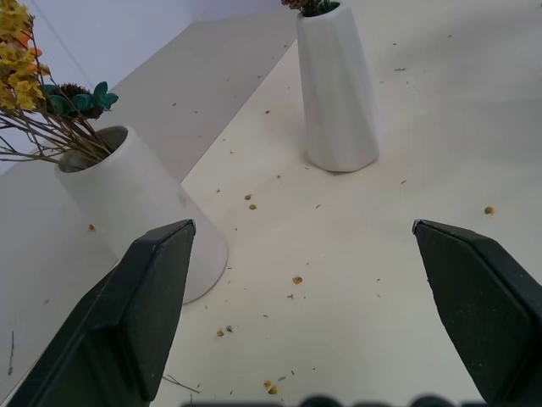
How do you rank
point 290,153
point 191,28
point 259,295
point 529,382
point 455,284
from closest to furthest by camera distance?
1. point 529,382
2. point 455,284
3. point 259,295
4. point 290,153
5. point 191,28

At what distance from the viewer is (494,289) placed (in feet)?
0.22

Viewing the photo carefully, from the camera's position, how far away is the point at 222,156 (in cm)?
41.2

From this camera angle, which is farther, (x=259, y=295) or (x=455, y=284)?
(x=259, y=295)

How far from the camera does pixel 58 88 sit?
172 millimetres

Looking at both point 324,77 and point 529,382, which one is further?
point 324,77

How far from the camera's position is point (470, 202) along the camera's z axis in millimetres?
261

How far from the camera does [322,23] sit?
0.24m

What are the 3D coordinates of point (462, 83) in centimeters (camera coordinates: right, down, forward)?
(21.6, -13.8, 37.3)

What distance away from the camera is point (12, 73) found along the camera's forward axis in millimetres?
146

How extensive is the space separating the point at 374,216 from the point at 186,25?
0.84 metres

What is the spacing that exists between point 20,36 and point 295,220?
0.737 ft

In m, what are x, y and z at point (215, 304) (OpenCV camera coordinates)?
(-0.045, 0.080, 0.268)

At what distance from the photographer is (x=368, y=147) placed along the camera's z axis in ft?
1.01

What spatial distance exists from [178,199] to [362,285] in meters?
0.14

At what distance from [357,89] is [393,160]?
0.274 feet

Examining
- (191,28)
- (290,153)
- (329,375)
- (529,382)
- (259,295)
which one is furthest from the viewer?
(191,28)

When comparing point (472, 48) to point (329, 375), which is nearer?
point (329, 375)

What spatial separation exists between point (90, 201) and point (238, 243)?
0.454ft

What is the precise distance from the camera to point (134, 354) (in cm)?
6.3

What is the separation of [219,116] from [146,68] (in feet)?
1.27

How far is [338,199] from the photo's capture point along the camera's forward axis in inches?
12.02

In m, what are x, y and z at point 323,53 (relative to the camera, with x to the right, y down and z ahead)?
(0.039, -0.115, 0.253)
